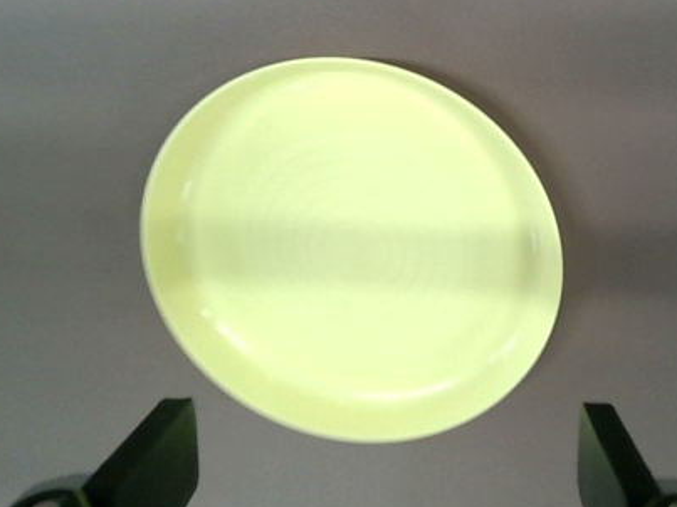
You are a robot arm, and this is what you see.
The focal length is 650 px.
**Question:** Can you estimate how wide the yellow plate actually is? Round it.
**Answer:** roughly 7 inches

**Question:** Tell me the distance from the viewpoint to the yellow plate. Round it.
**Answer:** roughly 12 inches

